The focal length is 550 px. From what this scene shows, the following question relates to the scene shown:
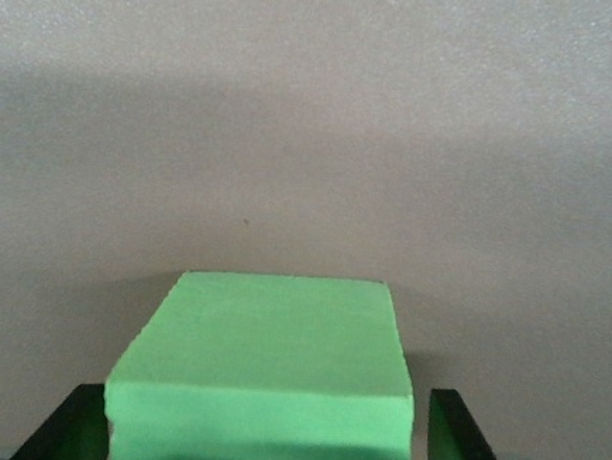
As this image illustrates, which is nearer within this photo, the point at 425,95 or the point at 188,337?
the point at 188,337

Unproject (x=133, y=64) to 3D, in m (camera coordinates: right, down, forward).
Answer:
(-0.046, -0.044, 0.143)

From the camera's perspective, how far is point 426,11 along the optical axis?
0.138m

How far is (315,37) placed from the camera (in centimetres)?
14.0

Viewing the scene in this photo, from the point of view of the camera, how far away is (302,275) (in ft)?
0.520

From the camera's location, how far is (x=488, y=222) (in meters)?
0.153

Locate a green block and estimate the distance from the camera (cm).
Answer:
(265,387), 10.4 cm

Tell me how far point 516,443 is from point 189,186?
0.128 m

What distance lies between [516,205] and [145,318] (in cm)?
11.2

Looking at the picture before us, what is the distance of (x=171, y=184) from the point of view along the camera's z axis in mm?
152

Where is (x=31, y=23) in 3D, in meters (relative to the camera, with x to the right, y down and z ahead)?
(-0.072, -0.054, 0.140)

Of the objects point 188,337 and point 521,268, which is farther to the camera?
point 521,268

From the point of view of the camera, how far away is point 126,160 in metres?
0.150

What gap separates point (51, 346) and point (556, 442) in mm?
159

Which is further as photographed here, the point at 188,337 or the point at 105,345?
the point at 105,345

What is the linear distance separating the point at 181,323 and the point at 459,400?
7.3 cm

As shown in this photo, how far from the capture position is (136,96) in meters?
0.145

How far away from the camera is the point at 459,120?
14.6cm
